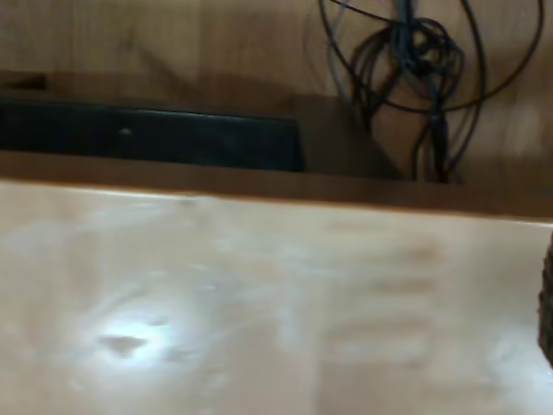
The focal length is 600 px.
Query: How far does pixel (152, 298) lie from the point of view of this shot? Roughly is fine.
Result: 249 millimetres
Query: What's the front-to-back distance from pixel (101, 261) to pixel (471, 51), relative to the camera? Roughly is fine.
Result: 404 millimetres
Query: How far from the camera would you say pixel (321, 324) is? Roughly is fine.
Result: 254 millimetres
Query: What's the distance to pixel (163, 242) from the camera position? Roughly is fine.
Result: 242 millimetres
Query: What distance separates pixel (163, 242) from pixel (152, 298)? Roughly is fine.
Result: 25 millimetres
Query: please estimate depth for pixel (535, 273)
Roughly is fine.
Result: 248 millimetres
